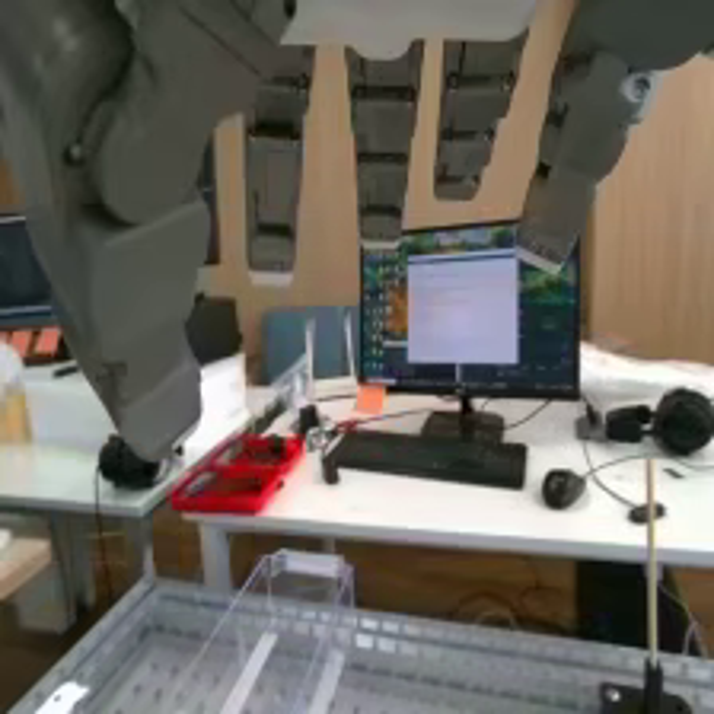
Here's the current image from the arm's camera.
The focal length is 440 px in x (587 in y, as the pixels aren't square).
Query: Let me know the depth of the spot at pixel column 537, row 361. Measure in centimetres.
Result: 102.2
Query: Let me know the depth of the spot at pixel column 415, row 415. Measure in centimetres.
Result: 123.5
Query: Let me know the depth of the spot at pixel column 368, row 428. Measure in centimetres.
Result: 119.4
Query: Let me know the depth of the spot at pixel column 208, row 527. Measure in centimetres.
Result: 88.4
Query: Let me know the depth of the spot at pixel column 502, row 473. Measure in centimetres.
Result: 89.0
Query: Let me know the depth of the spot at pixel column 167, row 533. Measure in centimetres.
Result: 236.7
